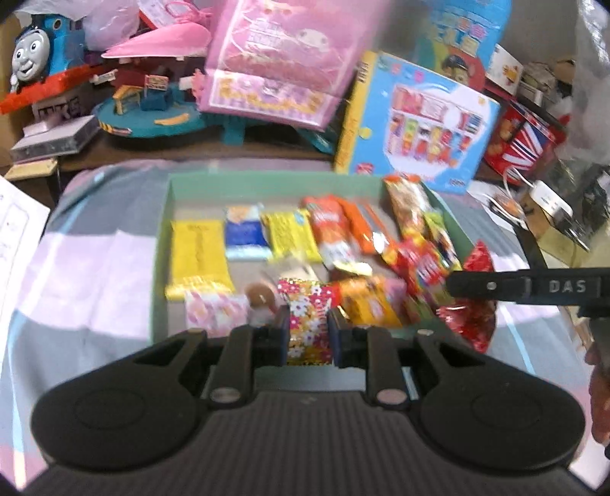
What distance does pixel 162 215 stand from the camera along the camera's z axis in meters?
0.26

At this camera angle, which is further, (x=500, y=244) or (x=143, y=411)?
(x=500, y=244)

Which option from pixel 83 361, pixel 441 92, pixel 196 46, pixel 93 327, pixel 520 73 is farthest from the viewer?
pixel 520 73

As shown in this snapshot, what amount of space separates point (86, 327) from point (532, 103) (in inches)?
49.93

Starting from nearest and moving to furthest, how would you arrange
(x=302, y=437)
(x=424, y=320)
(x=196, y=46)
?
1. (x=302, y=437)
2. (x=424, y=320)
3. (x=196, y=46)

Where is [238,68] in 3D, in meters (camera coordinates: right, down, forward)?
(-0.098, -0.251, 0.335)

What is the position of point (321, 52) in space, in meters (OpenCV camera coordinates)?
(0.019, -0.268, 0.326)

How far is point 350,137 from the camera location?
0.44m

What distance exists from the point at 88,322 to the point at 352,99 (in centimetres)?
46.0

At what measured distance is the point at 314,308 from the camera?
0.16 m

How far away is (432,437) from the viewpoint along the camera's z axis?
0.04 meters

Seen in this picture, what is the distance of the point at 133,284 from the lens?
257 millimetres

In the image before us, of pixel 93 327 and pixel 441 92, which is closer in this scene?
pixel 93 327

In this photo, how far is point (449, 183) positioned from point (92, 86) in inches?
33.89

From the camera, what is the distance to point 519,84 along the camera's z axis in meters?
0.70

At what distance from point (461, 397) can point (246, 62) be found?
0.42m

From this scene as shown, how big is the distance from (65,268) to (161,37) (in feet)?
1.34

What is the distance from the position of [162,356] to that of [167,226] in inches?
9.24

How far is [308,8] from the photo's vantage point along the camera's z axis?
0.896 ft

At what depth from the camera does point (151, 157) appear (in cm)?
40.4

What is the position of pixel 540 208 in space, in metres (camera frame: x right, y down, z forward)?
(0.648, -0.108, 0.590)

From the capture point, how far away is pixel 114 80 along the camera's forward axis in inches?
15.44

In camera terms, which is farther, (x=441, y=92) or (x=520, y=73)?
(x=520, y=73)
